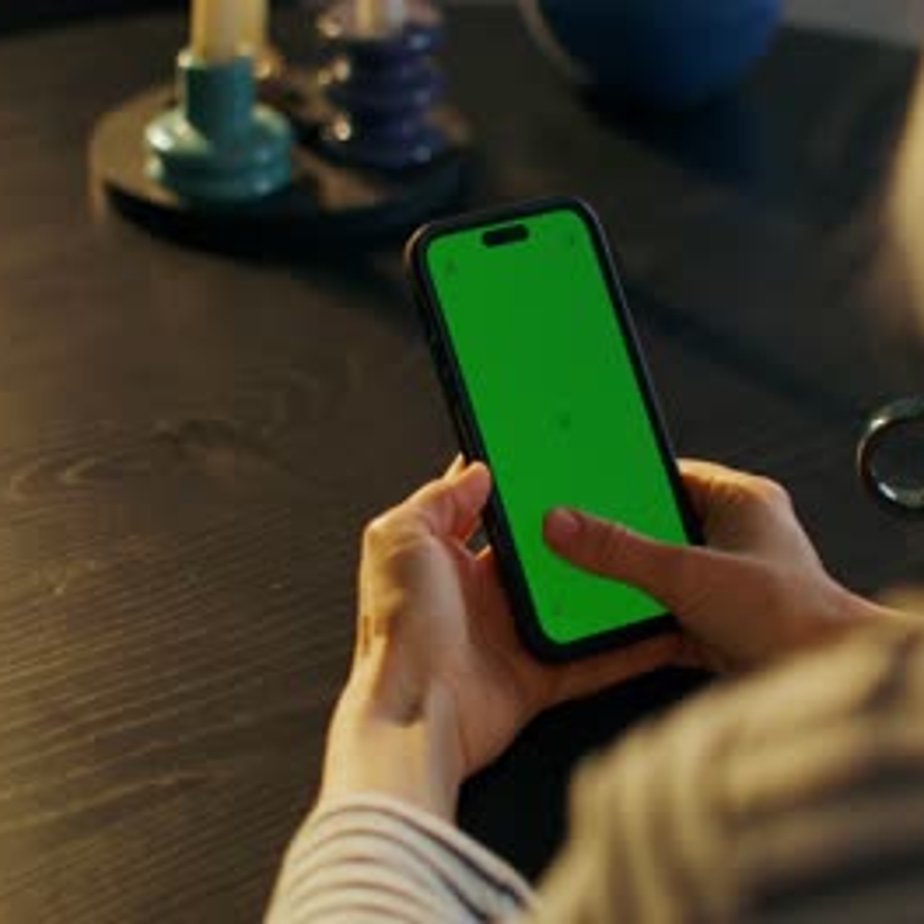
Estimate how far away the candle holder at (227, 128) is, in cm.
114.5
